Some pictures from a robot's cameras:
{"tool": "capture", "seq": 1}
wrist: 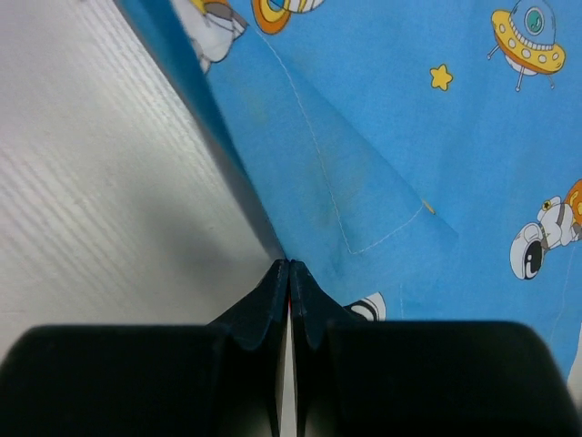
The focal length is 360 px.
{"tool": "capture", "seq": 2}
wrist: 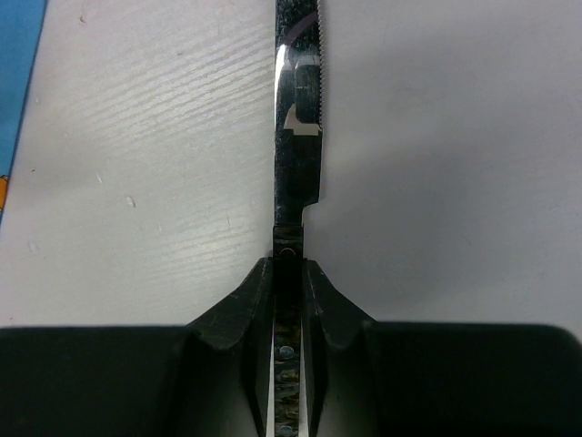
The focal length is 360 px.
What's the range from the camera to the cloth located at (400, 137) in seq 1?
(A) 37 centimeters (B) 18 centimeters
B
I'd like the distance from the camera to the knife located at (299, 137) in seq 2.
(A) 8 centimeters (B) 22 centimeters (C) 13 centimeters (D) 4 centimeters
C
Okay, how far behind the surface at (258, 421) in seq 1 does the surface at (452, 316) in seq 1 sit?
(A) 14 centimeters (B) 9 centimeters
A
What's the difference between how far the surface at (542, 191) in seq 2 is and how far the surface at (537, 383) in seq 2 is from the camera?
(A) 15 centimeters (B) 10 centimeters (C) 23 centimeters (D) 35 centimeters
B
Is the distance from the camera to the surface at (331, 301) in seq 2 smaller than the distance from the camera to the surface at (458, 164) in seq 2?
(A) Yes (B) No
A
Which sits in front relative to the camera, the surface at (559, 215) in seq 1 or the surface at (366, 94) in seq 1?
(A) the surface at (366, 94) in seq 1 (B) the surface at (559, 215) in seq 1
A
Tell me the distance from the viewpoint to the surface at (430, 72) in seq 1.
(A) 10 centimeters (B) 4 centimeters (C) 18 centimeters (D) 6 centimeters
C
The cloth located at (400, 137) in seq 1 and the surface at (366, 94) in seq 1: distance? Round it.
3 centimeters
